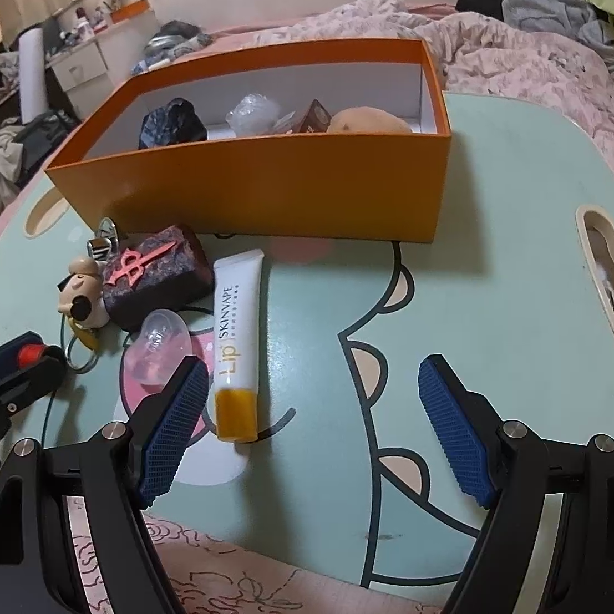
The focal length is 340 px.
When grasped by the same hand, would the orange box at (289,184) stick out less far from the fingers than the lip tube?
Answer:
No
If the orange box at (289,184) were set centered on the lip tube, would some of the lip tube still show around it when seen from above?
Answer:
No
